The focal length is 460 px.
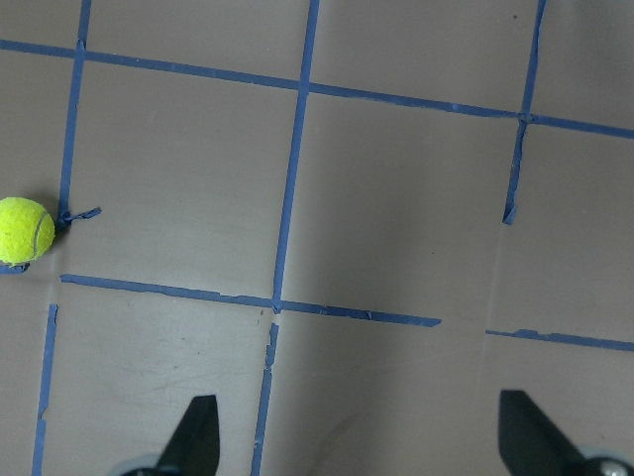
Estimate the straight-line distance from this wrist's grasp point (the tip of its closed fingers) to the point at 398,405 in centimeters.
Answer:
38.9

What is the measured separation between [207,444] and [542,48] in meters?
0.533

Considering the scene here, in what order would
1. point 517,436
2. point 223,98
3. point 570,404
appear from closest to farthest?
1. point 517,436
2. point 223,98
3. point 570,404

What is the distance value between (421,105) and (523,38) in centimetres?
13.4

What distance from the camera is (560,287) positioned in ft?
1.697

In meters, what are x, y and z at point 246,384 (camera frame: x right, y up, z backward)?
(-0.084, -0.164, -0.512)

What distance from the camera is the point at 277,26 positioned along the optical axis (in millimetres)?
491

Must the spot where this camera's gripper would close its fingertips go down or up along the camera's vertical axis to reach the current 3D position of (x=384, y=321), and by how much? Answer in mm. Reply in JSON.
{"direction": "down", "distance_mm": 36}

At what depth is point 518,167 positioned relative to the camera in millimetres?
508

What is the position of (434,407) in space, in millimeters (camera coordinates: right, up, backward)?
(128, -193, -520)

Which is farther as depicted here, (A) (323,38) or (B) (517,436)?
(A) (323,38)

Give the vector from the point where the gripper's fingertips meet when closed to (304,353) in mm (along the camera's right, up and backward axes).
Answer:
(-31, -72, -352)

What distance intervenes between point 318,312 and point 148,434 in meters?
0.235

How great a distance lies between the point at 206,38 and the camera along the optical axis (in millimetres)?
490

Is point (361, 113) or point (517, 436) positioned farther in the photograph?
point (361, 113)

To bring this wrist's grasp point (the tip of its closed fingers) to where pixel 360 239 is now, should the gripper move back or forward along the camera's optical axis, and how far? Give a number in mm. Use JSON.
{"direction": "forward", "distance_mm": 347}

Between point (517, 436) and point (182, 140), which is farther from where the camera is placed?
point (182, 140)

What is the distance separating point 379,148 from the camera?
1.648 ft

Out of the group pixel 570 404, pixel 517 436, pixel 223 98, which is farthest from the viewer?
pixel 570 404

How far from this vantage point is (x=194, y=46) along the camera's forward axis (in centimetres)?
48.9

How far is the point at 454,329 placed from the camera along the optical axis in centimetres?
51.6

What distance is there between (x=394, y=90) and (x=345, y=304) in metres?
0.241

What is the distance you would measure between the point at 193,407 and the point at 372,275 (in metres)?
0.385

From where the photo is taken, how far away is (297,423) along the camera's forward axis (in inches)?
20.33

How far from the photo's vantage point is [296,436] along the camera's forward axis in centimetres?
51.7

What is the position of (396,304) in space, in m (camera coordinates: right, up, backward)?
(0.084, -0.076, -0.513)

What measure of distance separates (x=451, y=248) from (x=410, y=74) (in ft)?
0.641
